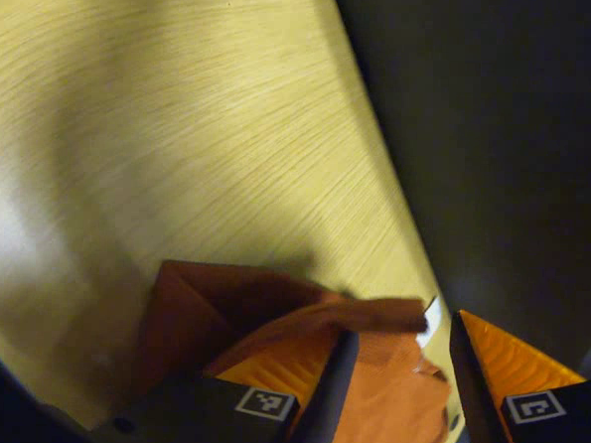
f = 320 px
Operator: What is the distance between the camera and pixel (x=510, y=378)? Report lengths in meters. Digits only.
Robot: 0.067
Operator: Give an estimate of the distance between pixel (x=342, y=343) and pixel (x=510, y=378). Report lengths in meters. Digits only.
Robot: 0.068
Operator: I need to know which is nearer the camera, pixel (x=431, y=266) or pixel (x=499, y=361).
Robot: pixel (x=499, y=361)
